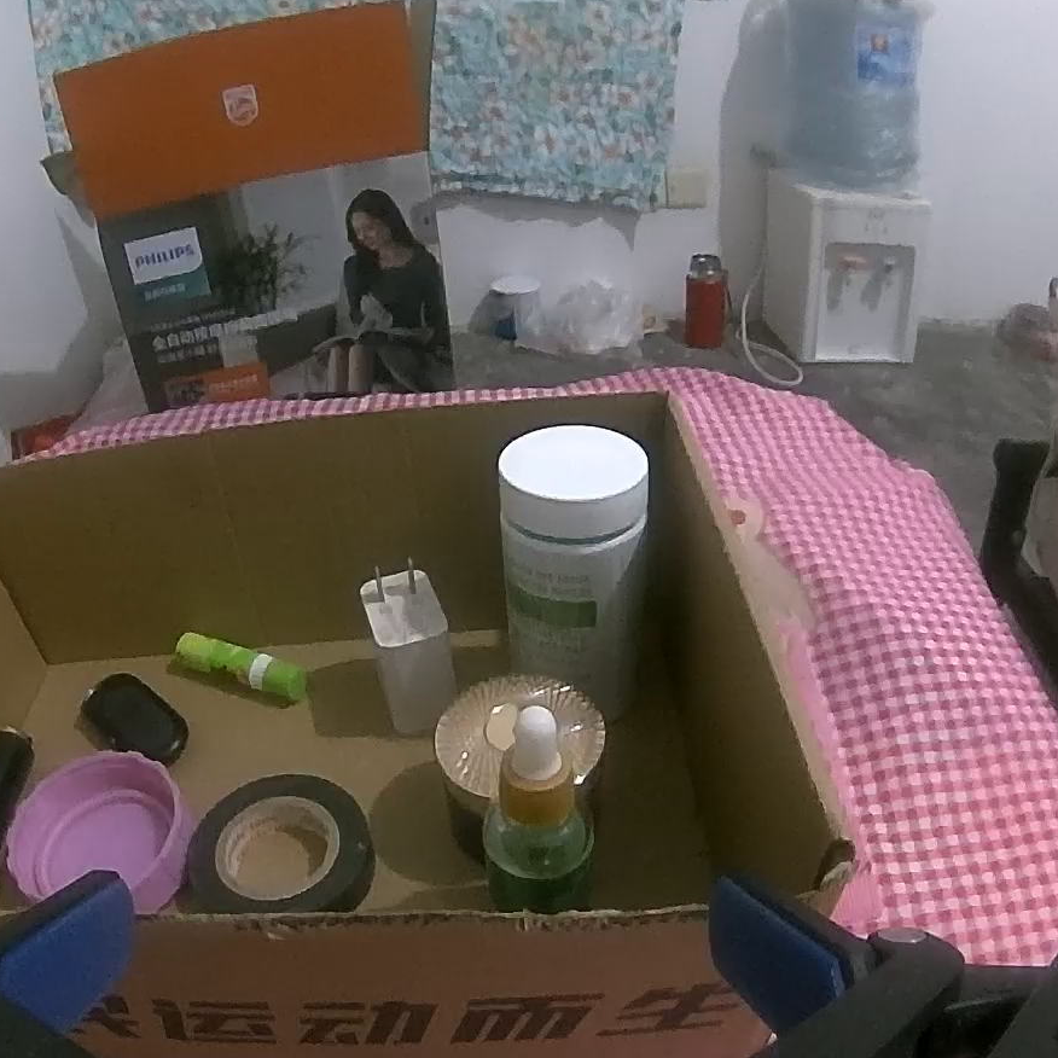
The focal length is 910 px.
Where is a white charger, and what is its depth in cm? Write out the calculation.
Location: (406, 640)
Opposite edges: (375, 659), (450, 640)
Span in pixels = sqrt((450 - 375)**2 + (659 - 640)**2) = 77 px
Real span ~ 2.8 cm
Distance from the camera = focal length * real span / span in pixels = 910 * 2.8 / 77 = 33.1 cm
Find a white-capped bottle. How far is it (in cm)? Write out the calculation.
Location: (573, 564)
Opposite edges: (503, 571), (645, 571)
Span in pixels = 645 - 503 = 142 px
Real span ~ 4.9 cm
Distance from the camera = focal length * real span / span in pixels = 910 * 4.9 / 142 = 31.4 cm
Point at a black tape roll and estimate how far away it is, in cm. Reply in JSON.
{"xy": [289, 844], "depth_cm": 31.8}
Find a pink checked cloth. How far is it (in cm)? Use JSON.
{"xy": [949, 686], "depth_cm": 32.7}
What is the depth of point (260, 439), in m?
0.343
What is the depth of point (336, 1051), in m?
0.229
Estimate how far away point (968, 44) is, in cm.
121.6
